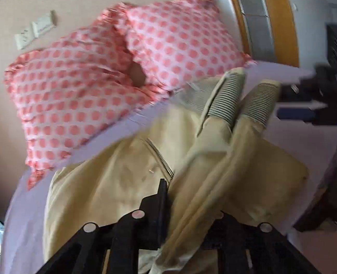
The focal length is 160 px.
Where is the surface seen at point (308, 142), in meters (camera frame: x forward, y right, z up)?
(0.171, 0.210, -0.005)

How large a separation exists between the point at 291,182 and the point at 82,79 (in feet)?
1.760

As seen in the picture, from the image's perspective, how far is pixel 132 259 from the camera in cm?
4.6

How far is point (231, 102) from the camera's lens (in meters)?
0.107

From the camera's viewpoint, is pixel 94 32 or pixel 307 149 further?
pixel 94 32

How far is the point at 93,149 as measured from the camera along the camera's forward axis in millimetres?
360

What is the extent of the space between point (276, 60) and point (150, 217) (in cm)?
204.2

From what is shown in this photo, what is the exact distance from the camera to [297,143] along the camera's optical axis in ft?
0.589

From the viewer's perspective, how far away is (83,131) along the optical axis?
0.391 m

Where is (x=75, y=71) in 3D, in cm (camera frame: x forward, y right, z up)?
(40.0, -28.5, 20.1)

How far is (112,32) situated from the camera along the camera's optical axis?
1.466 feet

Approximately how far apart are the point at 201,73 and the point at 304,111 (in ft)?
1.207

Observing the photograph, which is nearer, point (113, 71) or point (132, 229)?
point (132, 229)

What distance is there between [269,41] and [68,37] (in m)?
1.821

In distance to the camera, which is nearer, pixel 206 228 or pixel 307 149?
pixel 206 228

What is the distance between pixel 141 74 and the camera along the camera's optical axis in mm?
564

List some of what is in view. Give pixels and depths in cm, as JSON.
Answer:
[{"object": "lilac bed sheet", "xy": [306, 137], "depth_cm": 18.2}, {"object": "ribbed-cuff legs", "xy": [226, 101], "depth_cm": 10.8}]

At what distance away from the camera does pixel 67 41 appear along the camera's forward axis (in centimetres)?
37.3
